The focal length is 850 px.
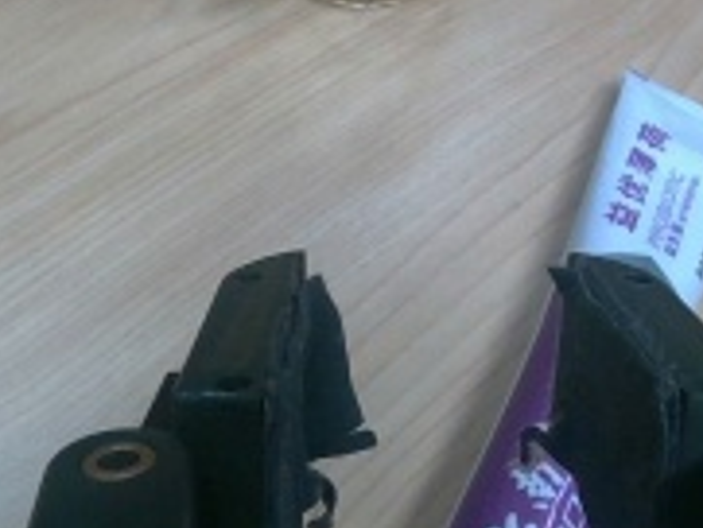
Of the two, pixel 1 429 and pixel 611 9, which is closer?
pixel 1 429

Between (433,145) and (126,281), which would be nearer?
(126,281)

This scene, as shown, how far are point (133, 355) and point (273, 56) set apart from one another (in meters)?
0.096

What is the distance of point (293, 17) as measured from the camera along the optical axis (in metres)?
0.250

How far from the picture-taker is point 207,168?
0.227 m

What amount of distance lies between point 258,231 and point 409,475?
74 mm

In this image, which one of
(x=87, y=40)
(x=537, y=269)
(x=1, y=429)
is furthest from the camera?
(x=87, y=40)

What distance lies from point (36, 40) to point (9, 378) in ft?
0.327

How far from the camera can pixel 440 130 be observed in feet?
0.778

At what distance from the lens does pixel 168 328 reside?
0.681 ft

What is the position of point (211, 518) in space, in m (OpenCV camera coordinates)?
(-0.013, 0.023, 0.075)

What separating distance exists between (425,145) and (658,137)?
2.42 inches

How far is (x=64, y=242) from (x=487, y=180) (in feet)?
0.369

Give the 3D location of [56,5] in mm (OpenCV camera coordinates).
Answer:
(-85, -74, 246)

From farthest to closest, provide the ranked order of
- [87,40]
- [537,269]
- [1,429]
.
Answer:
1. [87,40]
2. [537,269]
3. [1,429]

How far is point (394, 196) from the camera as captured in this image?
0.227 metres

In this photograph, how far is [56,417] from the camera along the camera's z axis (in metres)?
0.197

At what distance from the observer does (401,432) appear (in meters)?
0.200

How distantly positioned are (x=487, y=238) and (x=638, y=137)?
47 millimetres

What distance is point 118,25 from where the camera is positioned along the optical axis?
24.5 centimetres

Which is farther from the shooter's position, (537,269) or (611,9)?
(611,9)

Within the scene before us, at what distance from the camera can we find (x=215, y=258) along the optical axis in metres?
0.216

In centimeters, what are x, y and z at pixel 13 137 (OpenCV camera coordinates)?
(-9.0, -3.4, 22.8)
